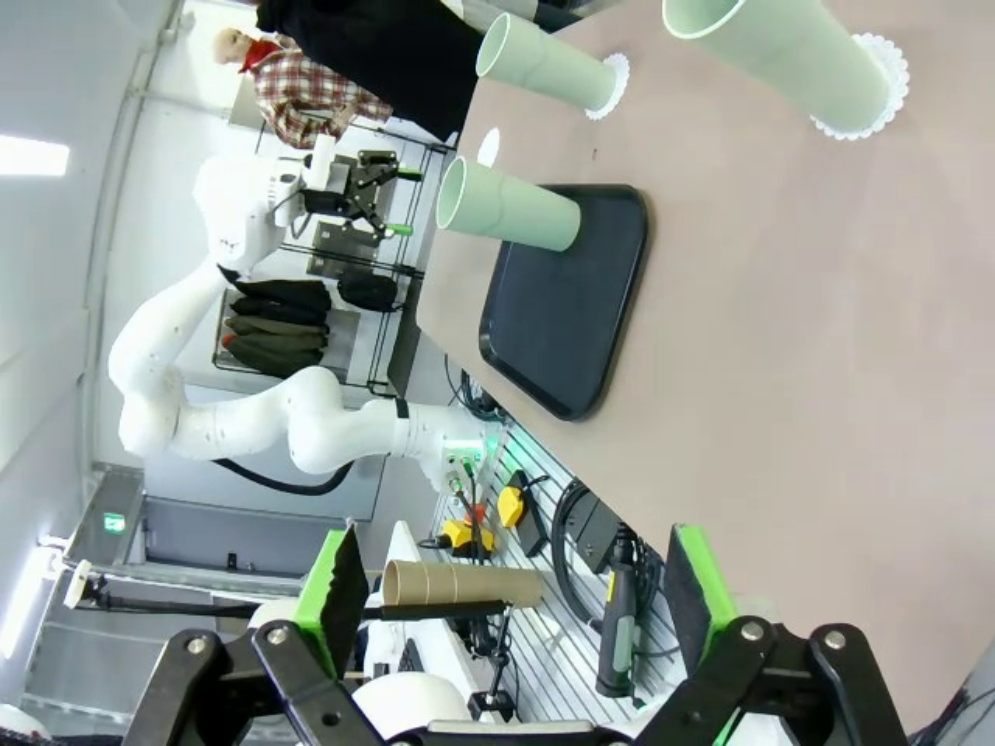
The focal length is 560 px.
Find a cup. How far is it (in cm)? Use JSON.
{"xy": [482, 201], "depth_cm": 58.8}
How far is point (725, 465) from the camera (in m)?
0.41
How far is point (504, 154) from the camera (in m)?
0.90
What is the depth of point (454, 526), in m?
1.06
